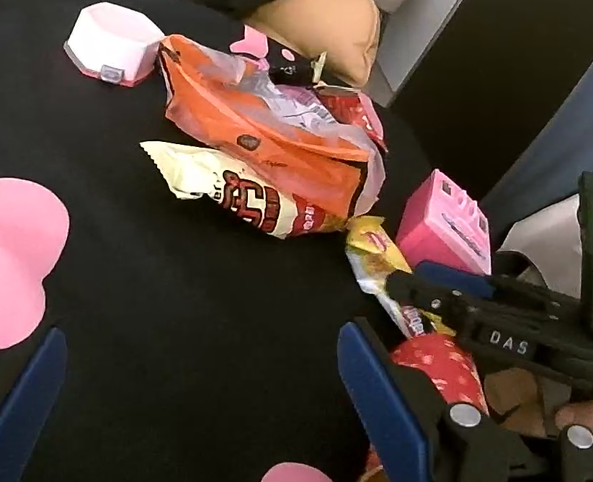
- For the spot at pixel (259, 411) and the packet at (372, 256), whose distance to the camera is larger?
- The packet at (372, 256)
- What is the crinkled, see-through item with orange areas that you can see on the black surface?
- A plastic bag
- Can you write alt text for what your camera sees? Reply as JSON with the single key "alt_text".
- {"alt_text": "Wrist view of colourful packets, a plastic bag and a pink box on a black surface, with gripper parts in the foreground"}
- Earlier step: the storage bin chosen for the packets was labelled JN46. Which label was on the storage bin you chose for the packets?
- JN46
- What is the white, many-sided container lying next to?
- It is next to the orange and clear plastic bag.
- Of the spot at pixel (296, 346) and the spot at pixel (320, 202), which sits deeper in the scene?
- The spot at pixel (320, 202)
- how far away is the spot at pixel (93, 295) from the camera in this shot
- 0.169m
